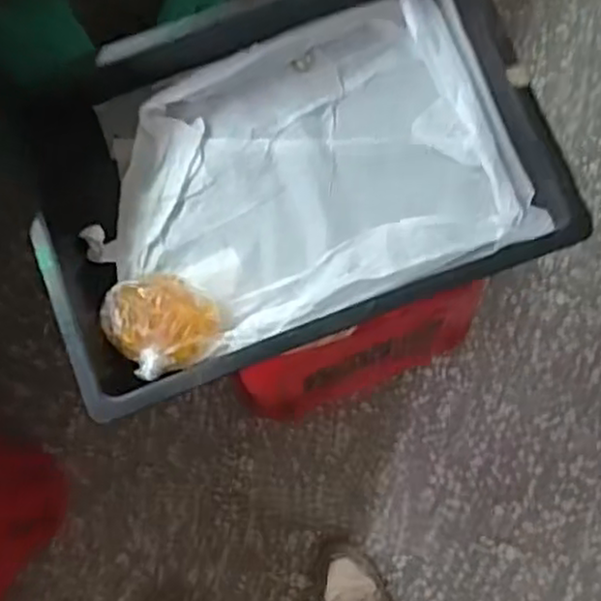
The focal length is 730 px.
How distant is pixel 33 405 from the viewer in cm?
116.7

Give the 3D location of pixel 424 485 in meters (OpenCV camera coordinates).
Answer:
(0.198, 0.295, 1.168)

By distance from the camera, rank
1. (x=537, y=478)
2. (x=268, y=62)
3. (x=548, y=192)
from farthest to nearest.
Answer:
(x=537, y=478), (x=268, y=62), (x=548, y=192)

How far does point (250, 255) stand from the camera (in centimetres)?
71.0

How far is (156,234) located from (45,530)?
64.8cm

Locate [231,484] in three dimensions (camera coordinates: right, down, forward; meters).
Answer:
(-0.111, 0.296, 1.176)

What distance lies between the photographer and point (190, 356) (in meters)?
0.668

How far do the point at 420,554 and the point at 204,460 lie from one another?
0.373 meters

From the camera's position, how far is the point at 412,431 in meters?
1.177

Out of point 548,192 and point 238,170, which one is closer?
point 548,192

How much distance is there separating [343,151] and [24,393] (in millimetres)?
720

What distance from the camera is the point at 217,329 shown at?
2.230 ft

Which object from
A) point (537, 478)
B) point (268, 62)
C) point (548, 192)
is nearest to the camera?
point (548, 192)

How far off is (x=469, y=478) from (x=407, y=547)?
0.146m

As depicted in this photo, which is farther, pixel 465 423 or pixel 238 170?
pixel 465 423

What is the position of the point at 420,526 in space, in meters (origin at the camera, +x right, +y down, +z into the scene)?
(0.190, 0.359, 1.158)

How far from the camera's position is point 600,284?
1.199 metres

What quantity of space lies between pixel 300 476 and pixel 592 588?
1.593 ft

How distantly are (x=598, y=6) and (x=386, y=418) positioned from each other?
0.825 meters

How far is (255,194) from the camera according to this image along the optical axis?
718 millimetres

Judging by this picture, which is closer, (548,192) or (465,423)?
(548,192)

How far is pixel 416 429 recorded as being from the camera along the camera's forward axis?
1176mm

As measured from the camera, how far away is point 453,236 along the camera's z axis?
68.6 centimetres
